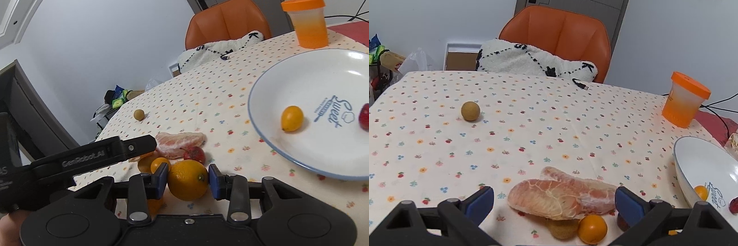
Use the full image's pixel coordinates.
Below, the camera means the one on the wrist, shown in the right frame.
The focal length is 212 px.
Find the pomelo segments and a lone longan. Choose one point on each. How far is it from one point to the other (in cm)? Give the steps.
Pomelo segments: pixel (557, 199), depth ≈ 15.4 cm
Lone longan: pixel (470, 111), depth ≈ 26.1 cm
Gap across the image ≈ 13.9 cm
Depth gap = 26.1 - 15.4 = 10.7 cm
Straight-line distance = √(gap across the image² + depth gap²) = √(13.9² + 10.7²) = 17.5 cm
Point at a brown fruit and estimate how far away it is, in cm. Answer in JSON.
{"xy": [562, 230], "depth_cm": 15.6}
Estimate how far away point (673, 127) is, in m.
0.414
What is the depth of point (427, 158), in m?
0.197
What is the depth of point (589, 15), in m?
1.472
